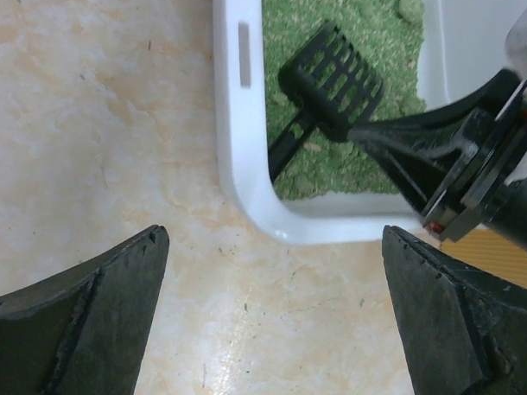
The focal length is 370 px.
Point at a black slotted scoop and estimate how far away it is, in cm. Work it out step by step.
Pixel: (330, 81)
Opposite edges: (278, 76), (341, 142)
Size in the image = √((341 − 278)² + (142 − 76)²) = 91 px
Actual size ≈ 8.9 cm
Distance = focal length × actual size ÷ size in the image = 370 × 8.9 ÷ 91 = 36.2 cm
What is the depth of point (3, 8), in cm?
28.6
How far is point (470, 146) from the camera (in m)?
0.178
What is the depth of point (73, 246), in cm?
29.4
